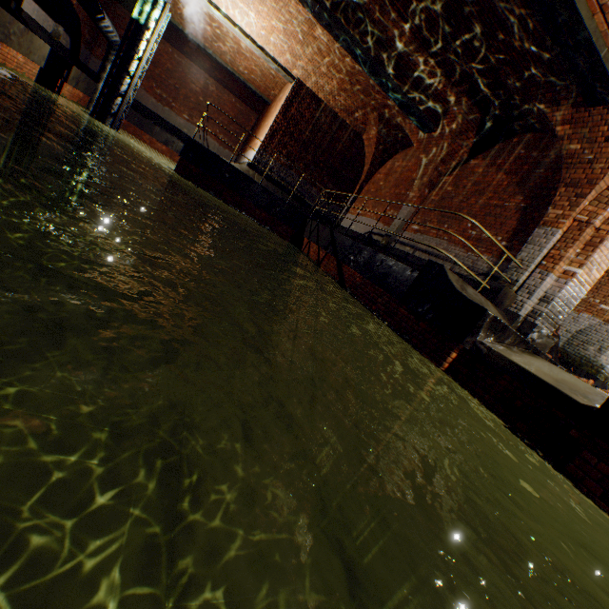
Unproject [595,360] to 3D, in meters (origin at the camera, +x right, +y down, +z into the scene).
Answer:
(8.67, 1.66, 9.09)

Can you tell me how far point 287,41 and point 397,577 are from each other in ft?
48.3

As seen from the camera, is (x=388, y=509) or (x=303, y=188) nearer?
(x=388, y=509)

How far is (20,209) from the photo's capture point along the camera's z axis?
1001 centimetres

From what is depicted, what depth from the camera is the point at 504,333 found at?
4.73 m

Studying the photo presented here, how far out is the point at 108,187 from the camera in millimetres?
18031

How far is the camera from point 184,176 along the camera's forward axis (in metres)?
10.5

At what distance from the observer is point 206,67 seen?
18.6 metres

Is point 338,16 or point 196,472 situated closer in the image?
point 196,472

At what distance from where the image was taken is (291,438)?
6762mm

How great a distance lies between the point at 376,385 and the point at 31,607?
5.15 m

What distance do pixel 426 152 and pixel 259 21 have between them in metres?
7.39

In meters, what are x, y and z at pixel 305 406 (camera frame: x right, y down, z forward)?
(0.03, 2.41, 7.16)

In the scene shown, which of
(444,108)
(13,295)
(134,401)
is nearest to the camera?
(134,401)

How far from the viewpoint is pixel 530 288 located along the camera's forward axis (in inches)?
247

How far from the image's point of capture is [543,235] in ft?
21.0

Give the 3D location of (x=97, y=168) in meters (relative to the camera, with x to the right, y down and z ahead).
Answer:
(-7.80, -5.11, 11.48)

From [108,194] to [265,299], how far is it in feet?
41.7

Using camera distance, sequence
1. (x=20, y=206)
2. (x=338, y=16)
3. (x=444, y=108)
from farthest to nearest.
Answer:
(x=20, y=206) > (x=444, y=108) > (x=338, y=16)

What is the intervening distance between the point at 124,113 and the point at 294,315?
9914 millimetres

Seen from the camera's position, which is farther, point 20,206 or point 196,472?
point 20,206

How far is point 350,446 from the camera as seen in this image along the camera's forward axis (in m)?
5.55

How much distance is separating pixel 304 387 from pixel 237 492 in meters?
2.79
